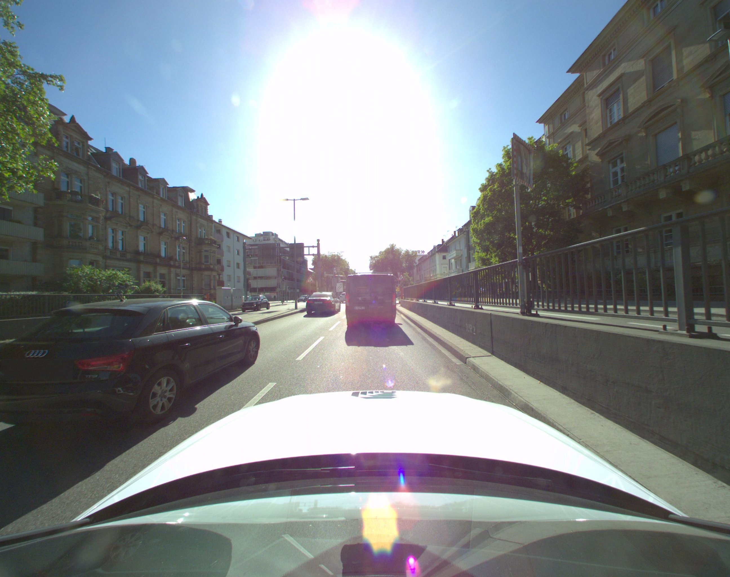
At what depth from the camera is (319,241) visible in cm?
3122

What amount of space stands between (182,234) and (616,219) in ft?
160

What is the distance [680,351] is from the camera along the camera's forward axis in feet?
6.88

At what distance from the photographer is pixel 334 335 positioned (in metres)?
9.26

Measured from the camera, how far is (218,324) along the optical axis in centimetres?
459

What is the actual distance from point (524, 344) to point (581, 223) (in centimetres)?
2305

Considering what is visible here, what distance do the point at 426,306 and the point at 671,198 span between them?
43.1 ft

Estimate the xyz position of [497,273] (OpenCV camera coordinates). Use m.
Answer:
(2.74, -0.27, 5.87)

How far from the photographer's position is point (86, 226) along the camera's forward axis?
24.4 metres

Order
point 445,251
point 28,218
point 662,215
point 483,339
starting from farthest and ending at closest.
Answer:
point 445,251, point 28,218, point 662,215, point 483,339

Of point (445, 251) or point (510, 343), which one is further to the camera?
point (445, 251)

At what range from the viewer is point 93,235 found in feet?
97.7

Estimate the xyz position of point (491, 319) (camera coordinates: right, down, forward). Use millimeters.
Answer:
(2447, 661, 5518)

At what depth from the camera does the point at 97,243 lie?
82.8 feet

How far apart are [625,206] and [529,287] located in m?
15.8

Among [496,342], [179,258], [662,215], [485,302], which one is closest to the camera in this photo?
[496,342]

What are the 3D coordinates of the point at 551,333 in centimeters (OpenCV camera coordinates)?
(240, 61, 362)

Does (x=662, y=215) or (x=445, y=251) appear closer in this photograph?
(x=662, y=215)

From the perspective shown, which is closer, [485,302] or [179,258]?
[485,302]

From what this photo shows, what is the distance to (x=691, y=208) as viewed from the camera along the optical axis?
1292 cm

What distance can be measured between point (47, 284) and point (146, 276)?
12447 millimetres

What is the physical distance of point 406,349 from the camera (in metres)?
6.97

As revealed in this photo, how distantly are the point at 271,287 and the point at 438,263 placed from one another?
47.8 m
